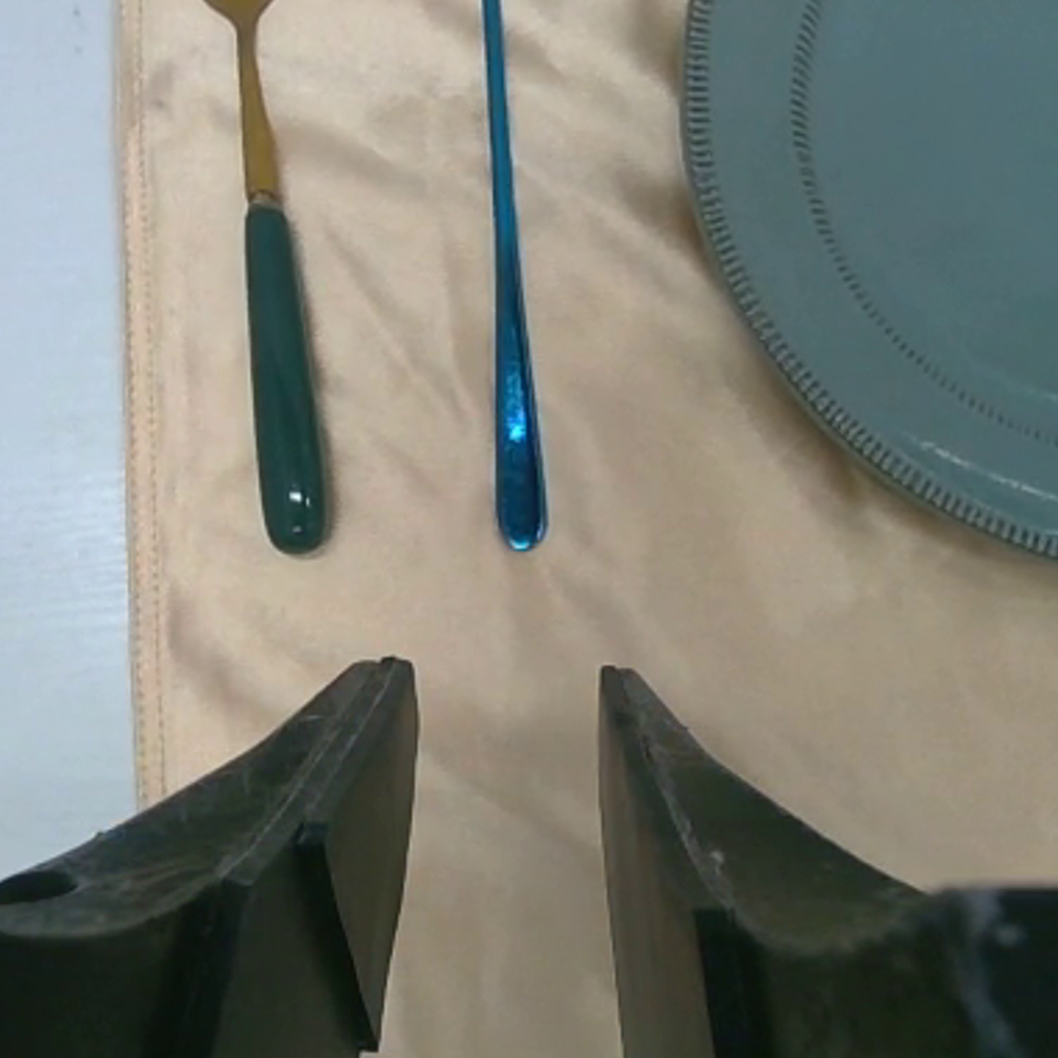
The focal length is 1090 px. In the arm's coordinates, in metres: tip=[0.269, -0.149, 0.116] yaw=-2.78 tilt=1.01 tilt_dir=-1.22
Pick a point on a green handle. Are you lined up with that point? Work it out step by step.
Green handle: at (288, 438)
Where the gripper would land if it went straight down: (514, 683)
Offset right in the image ≈ -0.051 m
Offset up in the image ≈ 0.055 m
Image right, in the arm's axes = (cos(yaw), sin(yaw)) = (cos(-2.78), sin(-2.78)) = (-0.935, -0.354)
Image up, in the arm's axes = (-sin(yaw), cos(yaw)) = (0.354, -0.935)
Move = offset right × image right + offset up × image up = -0.051 × (-0.935, -0.354) + 0.055 × (0.354, -0.935) = (0.067, -0.033) m
New position = tip + move = (0.269, -0.149) + (0.067, -0.033) = (0.336, -0.182) m
Length of the move = √(0.067² + (-0.033)²) = 0.075 m
Lined up (within 0.02 m)? 0.075 ≥ 0.02, so no
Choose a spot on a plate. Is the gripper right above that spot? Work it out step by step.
Plate: at (1056, 154)
Where the gripper would land if it went straight down: (514, 683)
Offset right in the image ≈ 0.128 m
Offset up in the image ≈ 0.127 m
Image right, in the arm's axes = (cos(yaw), sin(yaw)) = (cos(-2.78), sin(-2.78)) = (-0.935, -0.354)
Image up, in the arm's axes = (-sin(yaw), cos(yaw)) = (0.354, -0.935)
Move = offset right × image right + offset up × image up = 0.128 × (-0.935, -0.354) + 0.127 × (0.354, -0.935) = (-0.075, -0.164) m
New position = tip + move = (0.269, -0.149) + (-0.075, -0.164) = (0.194, -0.313) m
Length of the move = √((-0.075)² + (-0.164)²) = 0.180 m
Lined up (within 0.02 m)? 0.180 ≥ 0.02, so no
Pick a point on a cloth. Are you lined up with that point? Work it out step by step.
Cloth: at (975, 711)
Where the gripper would land if it went straight down: (514, 683)
Offset right in the image ≈ 0.107 m
Offset up in the image ≈ -0.005 m
Image right, in the arm's axes = (cos(yaw), sin(yaw)) = (cos(-2.78), sin(-2.78)) = (-0.935, -0.354)
Image up, in the arm's axes = (-sin(yaw), cos(yaw)) = (0.354, -0.935)
Move = offset right × image right + offset up × image up = 0.107 × (-0.935, -0.354) + (-0.005) × (0.354, -0.935) = (-0.102, -0.033) m
New position = tip + move = (0.269, -0.149) + (-0.102, -0.033) = (0.167, -0.182) m
Length of the move = √((-0.102)² + (-0.033)²) = 0.107 m
Lined up (within 0.02 m)? 0.107 ≥ 0.02, so no
